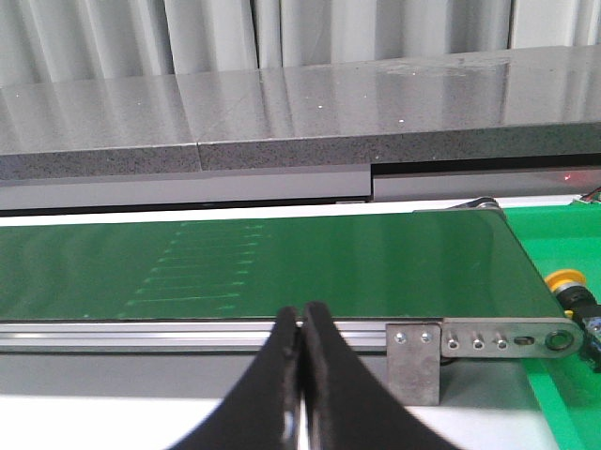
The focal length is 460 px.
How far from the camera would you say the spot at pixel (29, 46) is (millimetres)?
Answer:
~1284 millimetres
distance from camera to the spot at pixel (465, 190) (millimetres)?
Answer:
~602 millimetres
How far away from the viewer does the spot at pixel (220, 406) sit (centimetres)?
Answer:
~7.3 centimetres
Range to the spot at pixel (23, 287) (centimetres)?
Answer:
~36.8 centimetres
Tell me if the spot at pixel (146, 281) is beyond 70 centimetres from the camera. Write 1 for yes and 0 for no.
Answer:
0
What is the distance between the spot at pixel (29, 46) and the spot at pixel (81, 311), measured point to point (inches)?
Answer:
~48.7 inches
